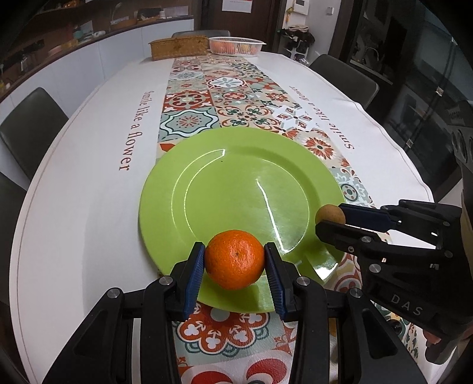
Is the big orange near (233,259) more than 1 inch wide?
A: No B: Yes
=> B
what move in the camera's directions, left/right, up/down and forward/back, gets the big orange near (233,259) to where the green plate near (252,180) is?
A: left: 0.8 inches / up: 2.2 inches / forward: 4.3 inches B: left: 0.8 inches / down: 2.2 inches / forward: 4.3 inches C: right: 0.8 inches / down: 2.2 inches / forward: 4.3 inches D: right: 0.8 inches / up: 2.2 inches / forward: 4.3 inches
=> D
